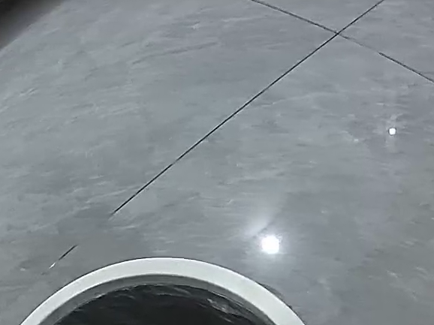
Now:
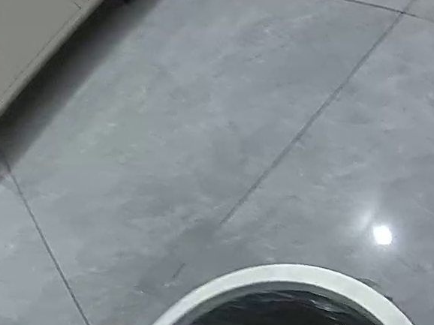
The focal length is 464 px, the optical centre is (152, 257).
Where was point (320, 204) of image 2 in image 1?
[221, 205]
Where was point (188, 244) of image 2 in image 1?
[80, 226]
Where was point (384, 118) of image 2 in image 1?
[299, 130]
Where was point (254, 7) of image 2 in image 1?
[188, 2]
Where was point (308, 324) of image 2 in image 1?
[200, 323]
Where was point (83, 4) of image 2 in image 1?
out of view
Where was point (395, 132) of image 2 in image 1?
[308, 146]
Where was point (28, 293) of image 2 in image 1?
out of view
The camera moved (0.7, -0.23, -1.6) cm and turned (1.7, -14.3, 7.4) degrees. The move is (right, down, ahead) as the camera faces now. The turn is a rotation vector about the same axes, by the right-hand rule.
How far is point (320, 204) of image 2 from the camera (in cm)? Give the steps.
Match in image 1: (221, 205)
Lens distortion: too large to triangulate
Estimated depth ≈ 61.9 cm
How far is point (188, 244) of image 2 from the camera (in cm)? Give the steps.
Match in image 1: (80, 226)
Lens distortion: small
Without the rotation = (80, 226) rotated by (-1.7, 14.3, -7.4) degrees = (194, 242)
Shift in x = 194 - 188 = 6 px, too small to triangulate
Estimated depth ≈ 74.8 cm
